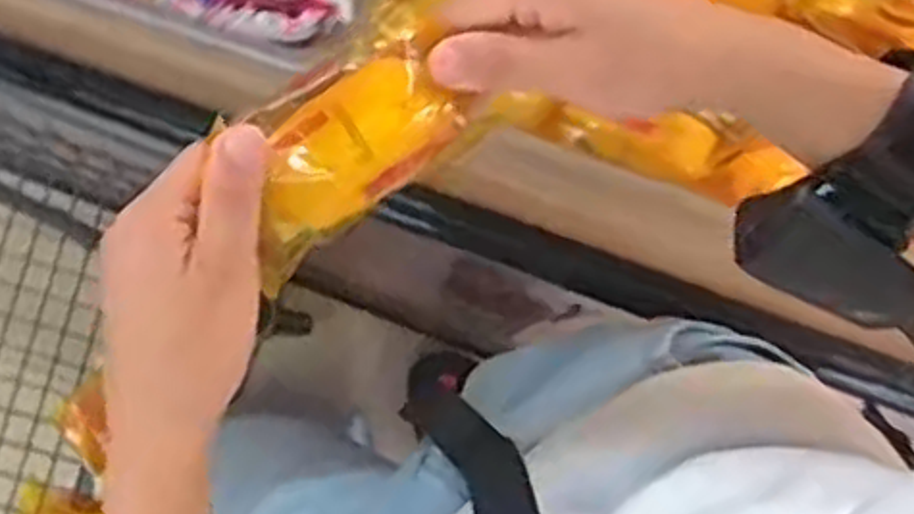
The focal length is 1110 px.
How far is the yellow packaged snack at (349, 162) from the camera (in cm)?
38.7
